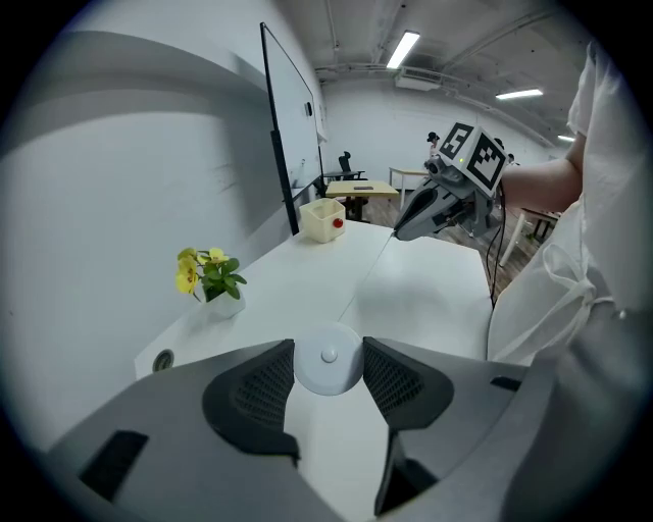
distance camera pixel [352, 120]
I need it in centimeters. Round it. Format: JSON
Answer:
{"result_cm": 307}
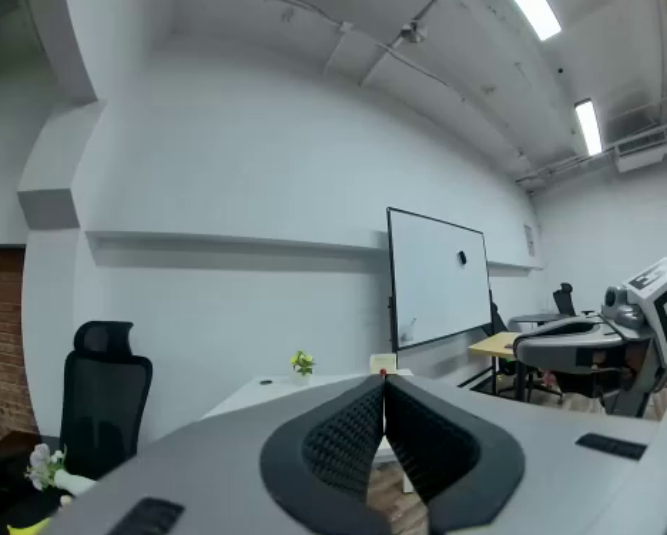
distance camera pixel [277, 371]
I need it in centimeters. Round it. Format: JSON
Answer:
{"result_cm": 122}
